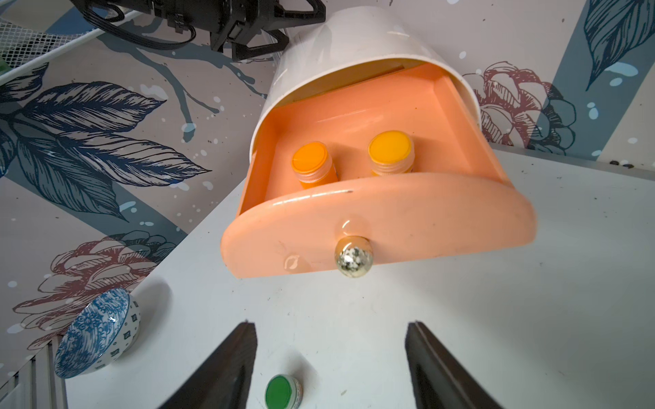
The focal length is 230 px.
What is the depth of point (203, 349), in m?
0.34
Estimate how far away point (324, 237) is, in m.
0.13
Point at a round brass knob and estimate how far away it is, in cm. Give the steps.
Pixel: (353, 259)
Endpoints: (353, 236), (353, 277)
Size in the image = 277 - 236 = 41 px
Physical size: about 2.2 cm
Depth = focal length * physical size / size in the image = 230 * 2.2 / 41 = 12.3 cm
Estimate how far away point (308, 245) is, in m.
0.14
